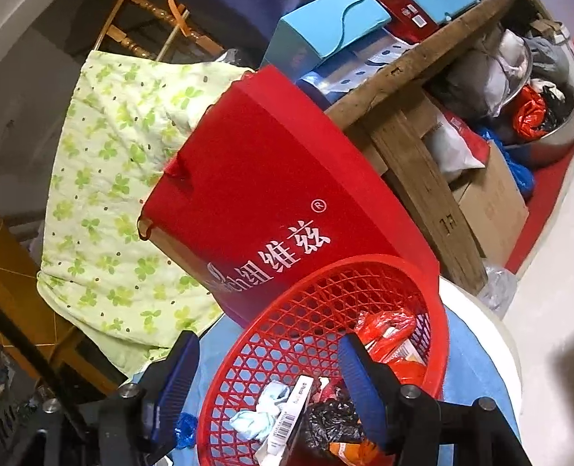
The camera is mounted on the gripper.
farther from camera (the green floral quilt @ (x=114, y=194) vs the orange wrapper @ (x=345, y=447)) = green floral quilt
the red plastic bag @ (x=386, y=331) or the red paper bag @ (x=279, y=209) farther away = red paper bag
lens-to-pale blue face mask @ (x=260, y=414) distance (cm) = 23.5
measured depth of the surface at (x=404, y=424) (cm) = 6.1
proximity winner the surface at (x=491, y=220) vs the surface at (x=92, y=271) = surface at (x=491, y=220)
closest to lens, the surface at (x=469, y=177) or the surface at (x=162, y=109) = surface at (x=469, y=177)
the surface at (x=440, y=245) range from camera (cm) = 52.2
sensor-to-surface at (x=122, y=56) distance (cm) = 93.8
